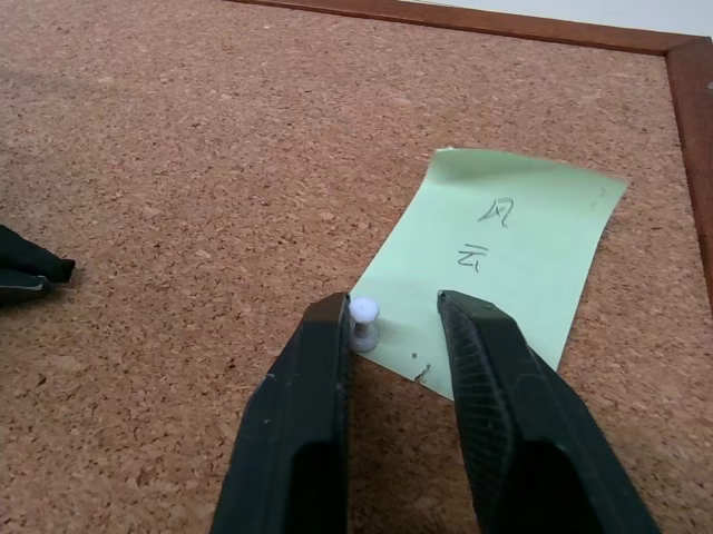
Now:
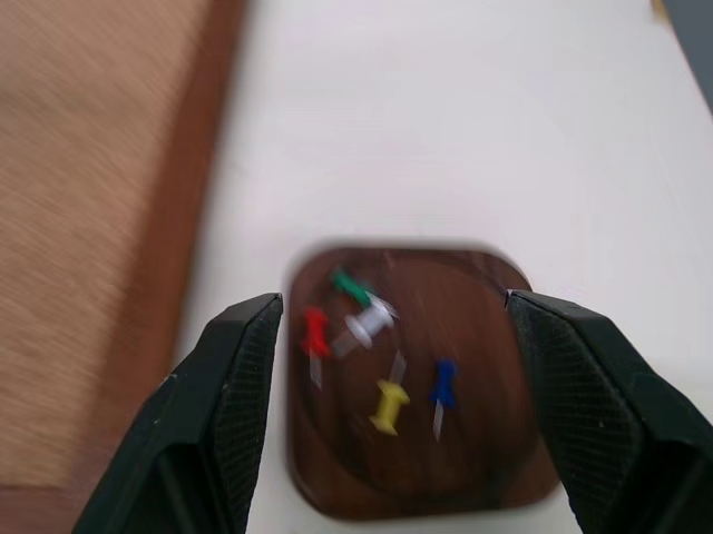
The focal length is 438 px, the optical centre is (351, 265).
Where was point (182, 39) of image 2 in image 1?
[666, 181]
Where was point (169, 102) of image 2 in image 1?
[693, 284]
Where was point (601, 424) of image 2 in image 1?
on the gripper
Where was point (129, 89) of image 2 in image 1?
[622, 254]
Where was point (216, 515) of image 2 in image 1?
on the gripper
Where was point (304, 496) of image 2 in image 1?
out of view
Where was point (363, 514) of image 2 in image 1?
out of view
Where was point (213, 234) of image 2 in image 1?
out of view
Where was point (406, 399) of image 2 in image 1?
out of view
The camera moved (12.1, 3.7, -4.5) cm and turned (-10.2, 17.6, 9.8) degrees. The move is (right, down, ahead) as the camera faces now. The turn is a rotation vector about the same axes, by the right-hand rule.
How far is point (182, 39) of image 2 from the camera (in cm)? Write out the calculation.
Match in image 1: (666, 181)
Lens distortion: small
With the camera's turn undone = (666, 181) rotated by (10.2, -17.6, -9.8) degrees = (484, 77)
Disparity in x = 484 - 182 = 302 px
Pixels from centre = 484 - 351 = 133 px
Depth = (focal length * move right - pixels from centre * move ahead) / disparity = (438 * 12.1 - 133 * (-4.5)) / 302 = (5299.8 - (-598.5)) / 302 = 5898.3 / 302 = 19.5 cm
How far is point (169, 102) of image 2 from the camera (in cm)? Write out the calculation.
Match in image 1: (693, 284)
Lens distortion: small
With the camera's turn undone = (693, 284) rotated by (10.2, -17.6, -9.8) degrees = (510, 169)
Disparity in x = 510 - 169 = 341 px
Pixels from centre = 510 - 351 = 159 px
Depth = (focal length * move right - pixels from centre * move ahead) / disparity = (438 * 12.1 - 159 * (-4.5)) / 341 = (5299.8 - (-715.5)) / 341 = 6015.3 / 341 = 17.6 cm
